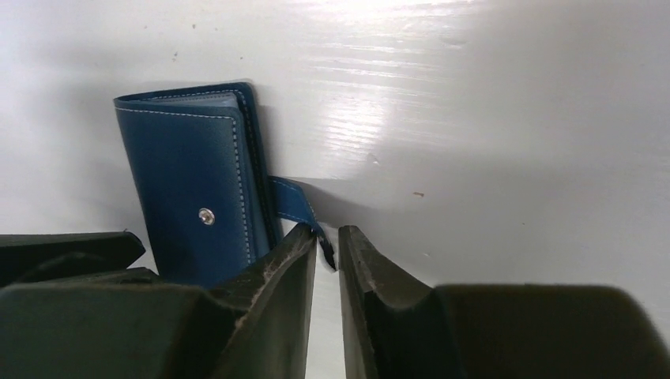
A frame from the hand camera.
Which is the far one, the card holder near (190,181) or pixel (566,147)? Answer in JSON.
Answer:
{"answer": "card holder near (190,181)"}
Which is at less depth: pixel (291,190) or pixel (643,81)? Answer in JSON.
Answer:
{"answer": "pixel (643,81)"}
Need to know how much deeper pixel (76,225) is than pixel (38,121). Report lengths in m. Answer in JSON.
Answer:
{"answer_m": 0.033}
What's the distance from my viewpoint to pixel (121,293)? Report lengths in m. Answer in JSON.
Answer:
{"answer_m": 0.033}
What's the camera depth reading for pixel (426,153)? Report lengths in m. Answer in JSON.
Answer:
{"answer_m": 0.131}
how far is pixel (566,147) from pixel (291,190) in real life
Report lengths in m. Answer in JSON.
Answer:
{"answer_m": 0.107}
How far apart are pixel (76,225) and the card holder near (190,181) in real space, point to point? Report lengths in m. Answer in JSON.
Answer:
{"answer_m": 0.155}
